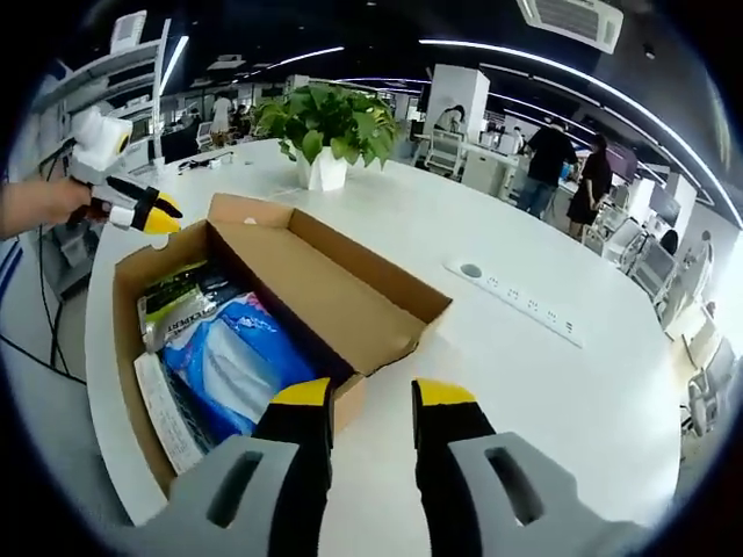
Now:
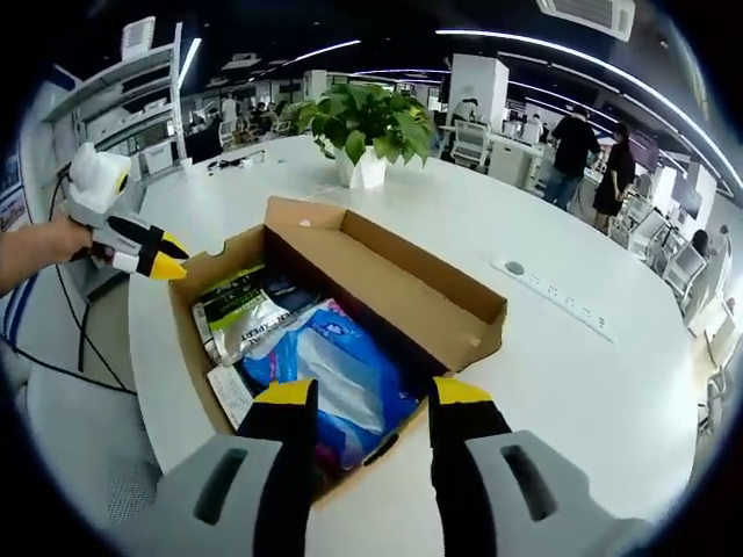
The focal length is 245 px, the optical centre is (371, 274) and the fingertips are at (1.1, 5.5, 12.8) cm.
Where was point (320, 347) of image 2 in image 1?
[228, 339]
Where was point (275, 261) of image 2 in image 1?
[217, 258]
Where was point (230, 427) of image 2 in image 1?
[145, 411]
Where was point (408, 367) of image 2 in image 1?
[320, 366]
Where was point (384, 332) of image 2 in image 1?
[297, 328]
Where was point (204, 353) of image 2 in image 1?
[141, 343]
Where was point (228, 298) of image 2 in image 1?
[167, 292]
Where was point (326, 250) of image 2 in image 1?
[265, 247]
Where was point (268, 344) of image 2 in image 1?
[186, 334]
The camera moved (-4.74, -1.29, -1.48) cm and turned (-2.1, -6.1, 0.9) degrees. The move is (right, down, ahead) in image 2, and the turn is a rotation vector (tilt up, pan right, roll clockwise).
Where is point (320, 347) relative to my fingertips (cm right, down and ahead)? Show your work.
In image 1: (228, 339)
Lens distortion: too large to triangulate
Estimated depth ≈ 17.6 cm
Right of the camera ≈ -3.8 cm
Down from the camera ≈ 5.5 cm
From the fingertips = (right, down, depth) - fingertips = (-3.8, 5.5, 17.6) - (1.1, 5.5, 12.8) = (-4.9, 0.0, 4.8) cm
Would closing now pinch that exact spot? no
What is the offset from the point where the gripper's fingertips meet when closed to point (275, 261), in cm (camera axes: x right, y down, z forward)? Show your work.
In image 1: (217, 258)
Lens distortion: too large to triangulate
Estimated depth ≈ 31.4 cm
Right of the camera ≈ -13.0 cm
Down from the camera ≈ -1.7 cm
From the fingertips = (right, down, depth) - fingertips = (-13.0, -1.7, 31.4) - (1.1, 5.5, 12.8) = (-14.1, -7.2, 18.6) cm
Would closing now pinch that exact spot? no
